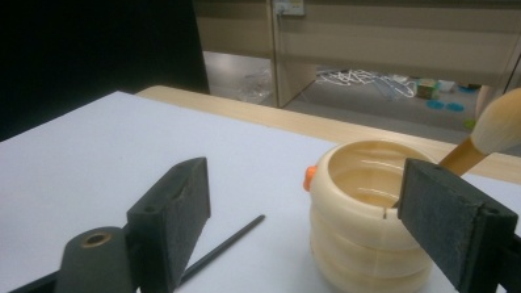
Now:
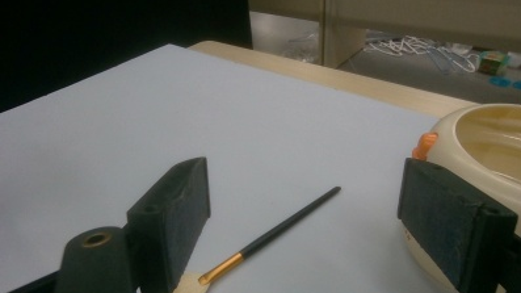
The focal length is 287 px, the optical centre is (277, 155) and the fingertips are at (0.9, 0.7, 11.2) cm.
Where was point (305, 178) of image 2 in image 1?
[235, 209]
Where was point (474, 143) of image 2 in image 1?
[358, 170]
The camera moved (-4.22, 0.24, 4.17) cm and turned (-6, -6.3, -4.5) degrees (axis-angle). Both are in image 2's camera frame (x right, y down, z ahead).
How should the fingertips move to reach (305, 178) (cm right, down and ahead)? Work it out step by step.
Match in image 1: (235, 209)
Lens distortion: small
Corrected for the turn = (235, 209) rotated by (6, 6.3, 4.5) degrees = (264, 176)
Disparity in x = 264 - 305 = -41 px
Pixels from centre = 264 - 277 = -13 px
Depth = (focal length × move right - pixels from centre × move ahead) / disparity = (287 × (-4.22) - (-13) × 4.17) / (-41) = (-1211.14 - (-54.21)) / (-41) = -1156.93 / (-41) = 28.2 cm
Right of the camera = (x - centre x) × depth / focal length = (305 - 277) × 28.2 / 287 = 2.8 cm
Down from the camera = (y - centre y) × depth / focal length = (178 - 155) × 28.2 / 287 = 2.3 cm
Offset = (right, down, depth) - fingertips = (2.8, 2.3, 28.2) - (0.9, 0.7, 11.2) = (1.9, 1.6, 17.0) cm
Between the fingers? no
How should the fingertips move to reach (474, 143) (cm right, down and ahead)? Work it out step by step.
Match in image 1: (358, 170)
Lens distortion: small
Corrected for the turn = (358, 170) rotated by (6, 6.3, 4.5) degrees = (393, 148)
Disparity in x = 393 - 474 = -81 px
Pixels from centre = 393 - 277 = 116 px
Depth = (focal length × move right - pixels from centre × move ahead) / disparity = (287 × (-4.22) - 116 × 4.17) / (-81) = (-1211.14 - 483.72) / (-81) = -1694.86 / (-81) = 20.9 cm
Right of the camera ≈ 14.5 cm
Down from the camera ≈ -0.8 cm
Offset = (right, down, depth) - fingertips = (14.5, -0.8, 20.9) - (0.9, 0.7, 11.2) = (13.6, -1.5, 9.7) cm
Between the fingers? no
